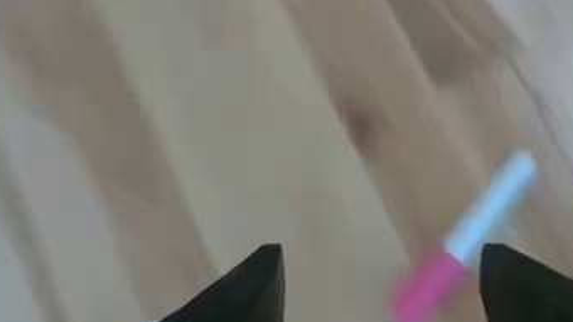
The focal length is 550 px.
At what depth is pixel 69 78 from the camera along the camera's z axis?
1.011 ft

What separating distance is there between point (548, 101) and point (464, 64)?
0.038 metres

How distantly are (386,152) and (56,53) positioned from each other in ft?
0.633

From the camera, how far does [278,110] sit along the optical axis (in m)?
0.262

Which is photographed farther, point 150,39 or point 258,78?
point 150,39

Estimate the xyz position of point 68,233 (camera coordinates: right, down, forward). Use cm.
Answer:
(-11.5, 3.9, 30.1)

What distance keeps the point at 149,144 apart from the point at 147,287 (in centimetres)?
7.2

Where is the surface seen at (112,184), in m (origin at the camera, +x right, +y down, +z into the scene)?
(-0.090, 0.012, 0.293)

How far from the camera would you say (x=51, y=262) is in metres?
0.304

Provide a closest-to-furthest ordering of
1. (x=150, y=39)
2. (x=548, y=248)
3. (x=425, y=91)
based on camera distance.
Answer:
1. (x=548, y=248)
2. (x=425, y=91)
3. (x=150, y=39)

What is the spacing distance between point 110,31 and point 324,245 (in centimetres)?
16.3

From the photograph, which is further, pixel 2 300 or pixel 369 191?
pixel 2 300

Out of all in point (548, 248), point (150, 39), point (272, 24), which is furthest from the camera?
point (150, 39)

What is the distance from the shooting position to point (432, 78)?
23.7 centimetres

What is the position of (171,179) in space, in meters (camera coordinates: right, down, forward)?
(-0.057, 0.009, 0.281)

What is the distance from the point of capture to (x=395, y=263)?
0.237 meters

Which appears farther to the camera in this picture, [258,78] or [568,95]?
[258,78]

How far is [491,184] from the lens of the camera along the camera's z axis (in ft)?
0.736

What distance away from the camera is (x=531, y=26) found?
0.732ft

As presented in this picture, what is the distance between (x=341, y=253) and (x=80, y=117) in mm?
161

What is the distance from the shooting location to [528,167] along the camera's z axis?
219 mm

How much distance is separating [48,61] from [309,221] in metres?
0.175

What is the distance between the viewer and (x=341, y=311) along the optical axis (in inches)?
9.62
